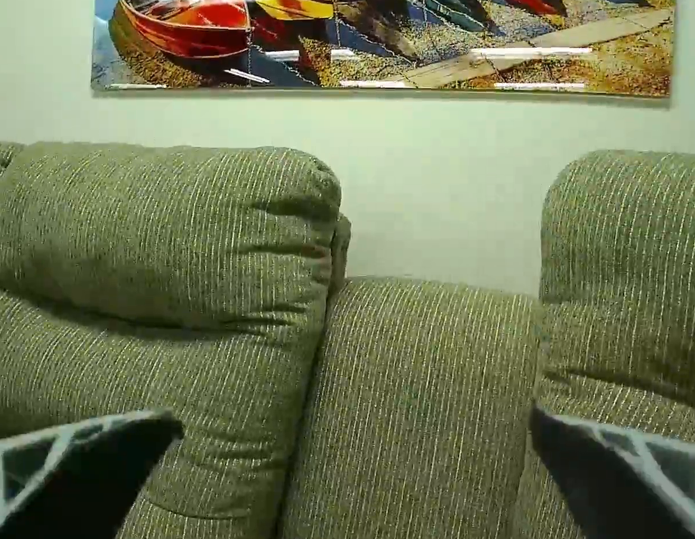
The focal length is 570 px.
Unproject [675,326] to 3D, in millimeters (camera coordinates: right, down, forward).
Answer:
(311, 54, 509)

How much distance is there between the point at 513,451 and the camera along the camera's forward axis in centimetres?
67.2

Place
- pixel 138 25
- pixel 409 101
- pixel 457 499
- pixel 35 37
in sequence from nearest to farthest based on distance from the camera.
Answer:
pixel 457 499 < pixel 409 101 < pixel 138 25 < pixel 35 37

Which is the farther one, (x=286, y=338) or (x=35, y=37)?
(x=35, y=37)

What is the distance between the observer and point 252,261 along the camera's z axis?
2.320 ft

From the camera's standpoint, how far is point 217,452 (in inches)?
26.43

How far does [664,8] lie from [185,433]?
961 millimetres

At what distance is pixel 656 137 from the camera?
871mm

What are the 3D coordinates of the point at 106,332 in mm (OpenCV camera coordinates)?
(-341, 89, 779)

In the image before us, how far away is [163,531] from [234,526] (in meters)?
0.085

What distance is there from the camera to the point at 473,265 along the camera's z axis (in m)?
0.995

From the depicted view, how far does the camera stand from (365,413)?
2.373ft

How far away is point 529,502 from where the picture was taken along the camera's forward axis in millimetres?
588

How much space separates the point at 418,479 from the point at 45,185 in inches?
26.74

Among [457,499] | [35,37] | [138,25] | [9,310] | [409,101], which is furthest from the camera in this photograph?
[35,37]

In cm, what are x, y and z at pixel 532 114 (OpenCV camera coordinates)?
(31.6, -26.5, 93.6)

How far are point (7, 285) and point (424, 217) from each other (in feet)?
2.308

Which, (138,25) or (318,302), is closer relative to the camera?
(318,302)

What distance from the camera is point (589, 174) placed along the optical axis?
61.5 cm

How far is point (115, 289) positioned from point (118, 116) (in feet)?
2.168

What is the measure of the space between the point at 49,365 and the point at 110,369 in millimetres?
104

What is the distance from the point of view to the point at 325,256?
80.1 cm

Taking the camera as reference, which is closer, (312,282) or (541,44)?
(312,282)
